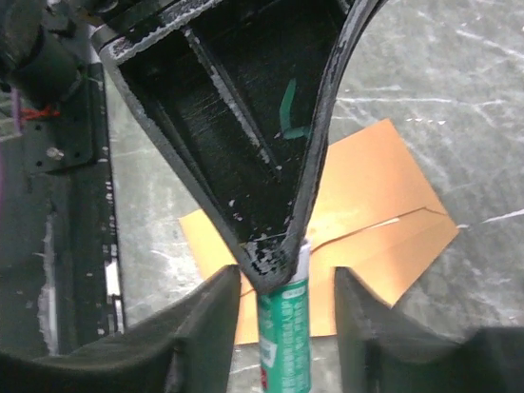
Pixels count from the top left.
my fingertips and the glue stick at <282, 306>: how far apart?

~0.014 m

